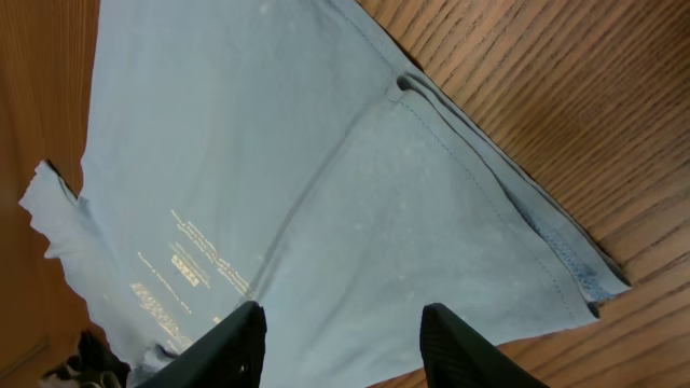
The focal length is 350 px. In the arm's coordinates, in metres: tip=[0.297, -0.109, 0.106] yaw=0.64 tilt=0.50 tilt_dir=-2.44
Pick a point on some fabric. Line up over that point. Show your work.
Fabric: pixel (300, 188)
Spot straight below the gripper: (447, 174)
Gap right in the picture ≈ -0.098 m
Gap up in the picture ≈ -0.033 m
Picture right, in the arm's axes = (cos(yaw), sin(yaw)) = (cos(0.64), sin(0.64)) = (0.802, 0.597)
Picture up, in the arm's axes = (-sin(yaw), cos(yaw)) = (-0.597, 0.802)
Move = gap right · picture right + gap up · picture up = -0.098 · (0.802, 0.597) + (-0.033) · (-0.597, 0.802) = (-0.059, -0.085) m
Target = tip + move = (0.297, -0.109) + (-0.059, -0.085) = (0.238, -0.194) m
Length of the move = √((-0.059)² + (-0.085)²) = 0.103 m
Lined up before moving (within 0.02 m)? 0.103 ≥ 0.02, so no
